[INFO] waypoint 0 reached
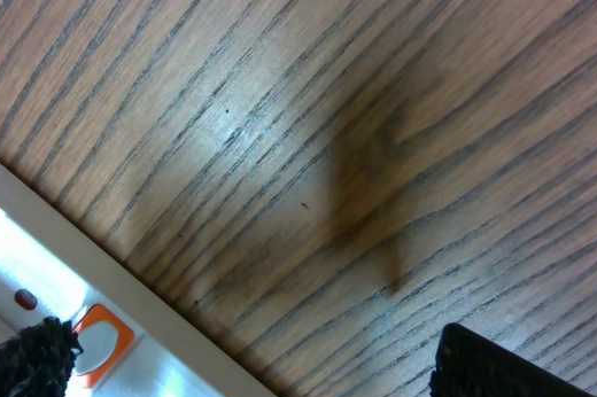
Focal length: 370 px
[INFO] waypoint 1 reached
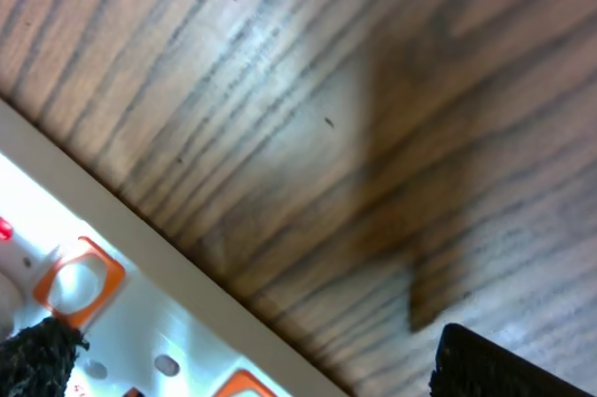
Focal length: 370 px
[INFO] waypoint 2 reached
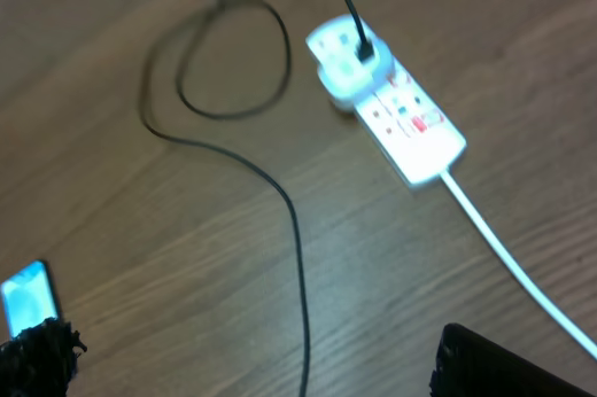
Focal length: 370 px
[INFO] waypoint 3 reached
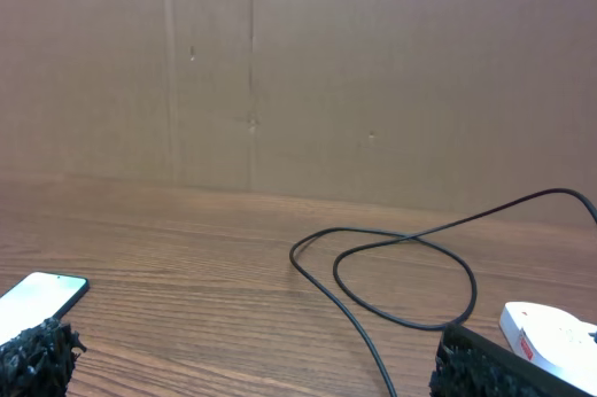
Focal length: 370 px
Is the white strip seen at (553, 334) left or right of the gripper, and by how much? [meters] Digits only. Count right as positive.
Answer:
0.23
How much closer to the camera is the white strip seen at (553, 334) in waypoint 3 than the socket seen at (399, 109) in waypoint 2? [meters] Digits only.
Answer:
0.08
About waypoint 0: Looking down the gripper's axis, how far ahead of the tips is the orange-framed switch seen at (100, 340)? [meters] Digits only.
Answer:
0.01
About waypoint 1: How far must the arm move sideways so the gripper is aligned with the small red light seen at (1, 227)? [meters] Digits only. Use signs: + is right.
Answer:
-0.06
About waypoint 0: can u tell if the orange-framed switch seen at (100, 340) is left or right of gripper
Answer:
left
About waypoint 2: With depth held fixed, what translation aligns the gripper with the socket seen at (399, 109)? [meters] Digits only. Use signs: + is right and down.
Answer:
[0.14, 0.00]
